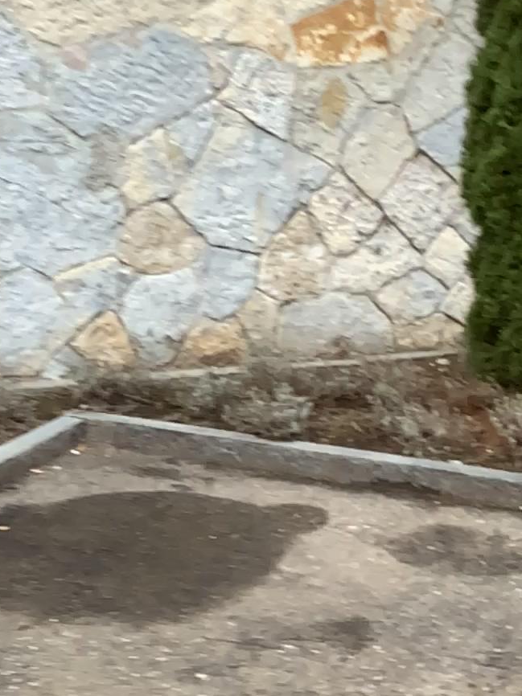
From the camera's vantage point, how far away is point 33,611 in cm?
317

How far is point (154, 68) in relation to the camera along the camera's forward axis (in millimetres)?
4896

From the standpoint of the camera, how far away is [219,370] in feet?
15.6

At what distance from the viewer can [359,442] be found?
445cm

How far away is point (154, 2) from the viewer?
483cm

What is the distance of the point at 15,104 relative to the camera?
15.5 ft

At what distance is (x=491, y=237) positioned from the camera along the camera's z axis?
4.21m

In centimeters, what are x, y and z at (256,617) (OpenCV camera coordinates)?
(-1, 66, 320)

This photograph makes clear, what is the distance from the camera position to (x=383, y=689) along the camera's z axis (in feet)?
9.37

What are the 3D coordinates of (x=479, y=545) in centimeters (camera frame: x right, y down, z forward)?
(63, 56, 370)

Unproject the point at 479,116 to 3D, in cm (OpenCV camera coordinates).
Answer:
(73, -77, 416)

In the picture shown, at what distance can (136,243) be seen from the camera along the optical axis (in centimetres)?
499
